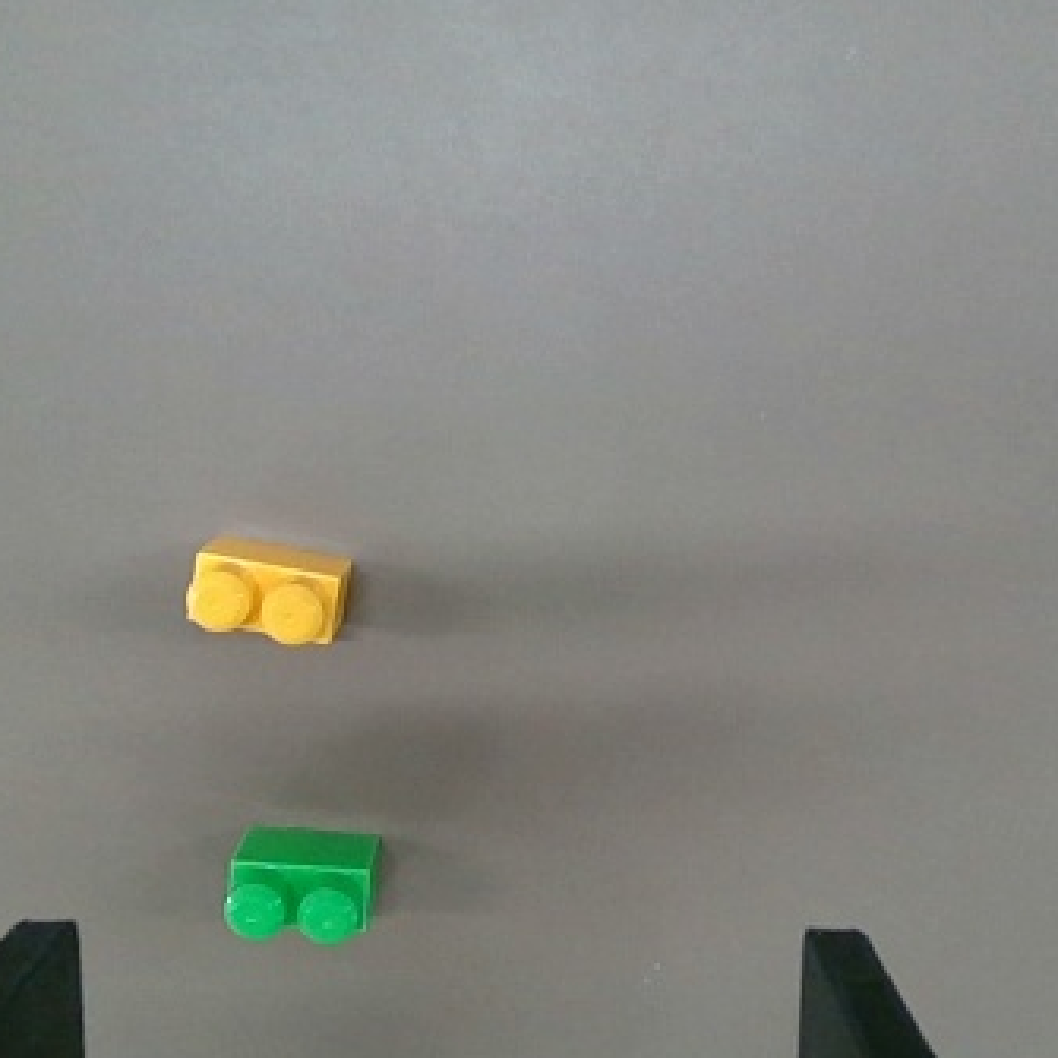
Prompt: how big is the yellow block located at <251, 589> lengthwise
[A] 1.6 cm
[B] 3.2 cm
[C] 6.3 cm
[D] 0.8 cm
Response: [C]

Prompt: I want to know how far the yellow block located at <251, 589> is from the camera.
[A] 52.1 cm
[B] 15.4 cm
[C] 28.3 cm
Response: [A]

